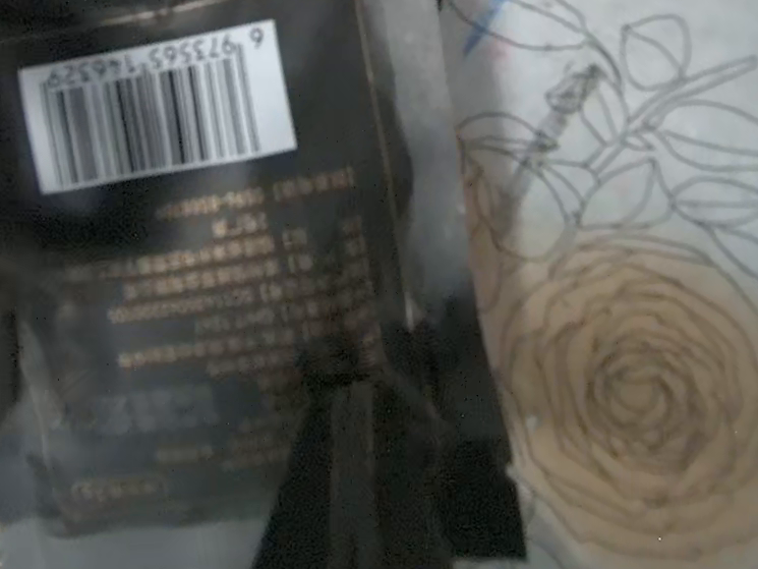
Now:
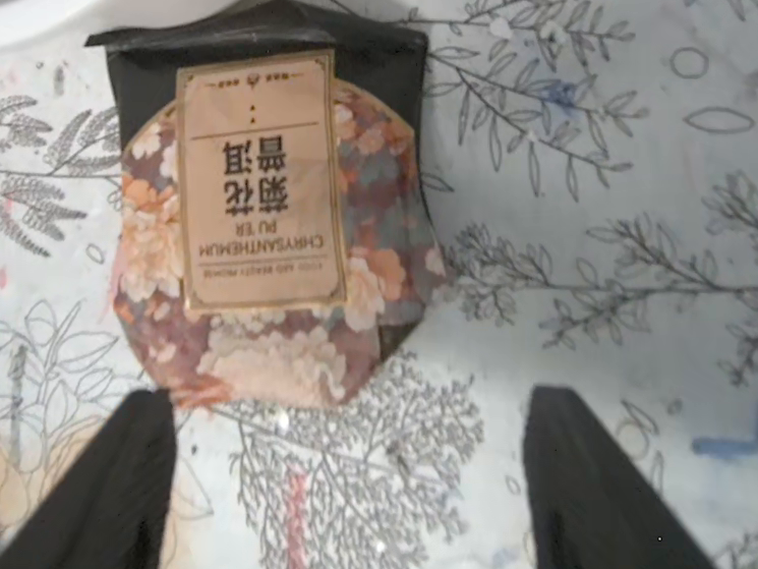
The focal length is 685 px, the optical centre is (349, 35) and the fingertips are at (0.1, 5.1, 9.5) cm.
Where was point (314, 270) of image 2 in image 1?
out of view
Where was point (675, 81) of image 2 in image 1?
out of view
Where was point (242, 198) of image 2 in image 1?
out of view
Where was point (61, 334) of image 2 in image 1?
[689, 89]
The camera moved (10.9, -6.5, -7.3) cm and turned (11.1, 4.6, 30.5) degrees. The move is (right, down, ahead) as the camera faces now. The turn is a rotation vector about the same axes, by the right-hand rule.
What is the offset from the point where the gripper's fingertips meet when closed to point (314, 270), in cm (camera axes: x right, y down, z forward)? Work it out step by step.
In image 1: out of view, so can't triangulate
Depth ~ 14.1 cm
Right of the camera ~ -0.7 cm
Down from the camera ~ 4.5 cm
Offset = (right, down, depth) - fingertips = (-0.7, 4.5, 14.1) - (0.1, 5.1, 9.5) = (-0.8, -0.6, 4.6) cm
Would the fingertips close on that exact spot? no
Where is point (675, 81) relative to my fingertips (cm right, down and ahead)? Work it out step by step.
In image 1: out of view, so can't triangulate
Depth ~ 13.2 cm
Right of the camera = (x - centre x) * depth / focal length = (675 - 349) * 13.2 / 685 = 6.3 cm
Down from the camera = (y - centre y) * depth / focal length = (81 - 35) * 13.2 / 685 = 0.9 cm
Offset = (right, down, depth) - fingertips = (6.3, 0.9, 13.2) - (0.1, 5.1, 9.5) = (6.2, -4.2, 3.7) cm
Would the fingertips close on that exact spot? no
